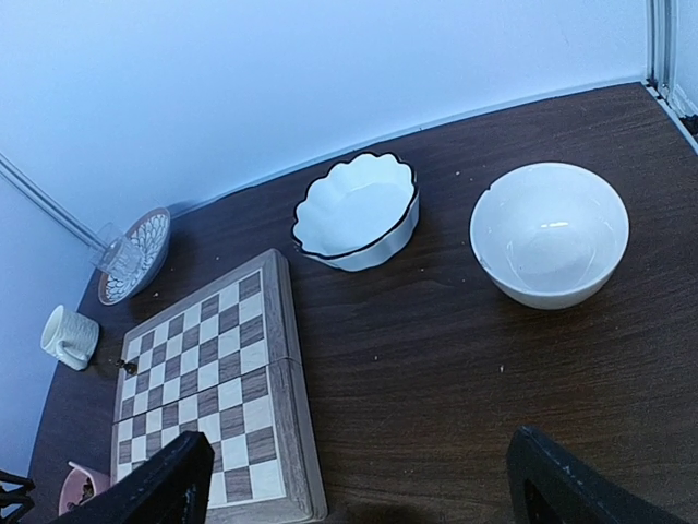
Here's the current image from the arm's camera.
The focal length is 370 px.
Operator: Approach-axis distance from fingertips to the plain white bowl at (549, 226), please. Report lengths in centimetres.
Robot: 19.8 centimetres
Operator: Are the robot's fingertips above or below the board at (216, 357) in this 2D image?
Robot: below
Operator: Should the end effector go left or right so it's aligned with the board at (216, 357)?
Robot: left
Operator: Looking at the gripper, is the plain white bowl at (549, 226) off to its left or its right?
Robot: right
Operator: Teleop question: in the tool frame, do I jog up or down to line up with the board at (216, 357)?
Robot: down
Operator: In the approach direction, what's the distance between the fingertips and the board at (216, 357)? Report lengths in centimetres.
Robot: 22.5 centimetres
